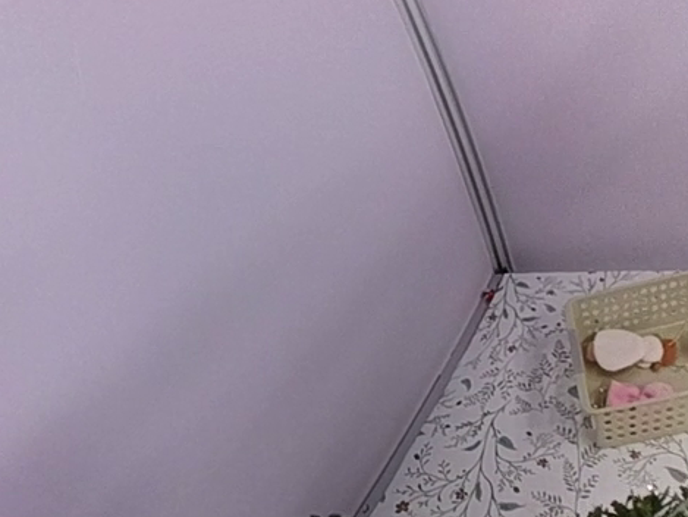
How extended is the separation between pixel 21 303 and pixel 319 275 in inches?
12.98

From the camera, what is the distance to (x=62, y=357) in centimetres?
34.0

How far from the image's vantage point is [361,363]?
622mm

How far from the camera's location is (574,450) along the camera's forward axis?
1.744ft

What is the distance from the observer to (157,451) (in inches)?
15.69

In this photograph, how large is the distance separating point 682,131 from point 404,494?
667 millimetres

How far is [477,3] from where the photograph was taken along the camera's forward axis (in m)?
0.700

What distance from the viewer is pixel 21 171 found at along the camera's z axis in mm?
320

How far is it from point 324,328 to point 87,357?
284 millimetres

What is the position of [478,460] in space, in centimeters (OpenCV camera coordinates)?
(17.3, 25.2, 58.2)

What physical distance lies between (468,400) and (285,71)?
0.500 m

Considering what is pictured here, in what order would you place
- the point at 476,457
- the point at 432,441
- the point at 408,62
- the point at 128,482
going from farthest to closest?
the point at 408,62 > the point at 432,441 > the point at 476,457 > the point at 128,482

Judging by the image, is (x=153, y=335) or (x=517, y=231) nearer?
(x=153, y=335)

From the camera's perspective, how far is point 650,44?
0.592m

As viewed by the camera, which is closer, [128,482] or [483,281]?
[128,482]

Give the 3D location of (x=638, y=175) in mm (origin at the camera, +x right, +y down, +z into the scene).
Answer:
(482, -140, 716)

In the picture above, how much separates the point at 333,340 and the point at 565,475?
32.2cm

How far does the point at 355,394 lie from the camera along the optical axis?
60.9cm

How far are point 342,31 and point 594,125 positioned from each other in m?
0.419

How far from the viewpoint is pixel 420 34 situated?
30.03 inches

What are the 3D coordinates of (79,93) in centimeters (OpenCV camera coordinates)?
(-21.5, -13.9, 35.8)

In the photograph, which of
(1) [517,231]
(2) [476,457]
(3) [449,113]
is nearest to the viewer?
(2) [476,457]
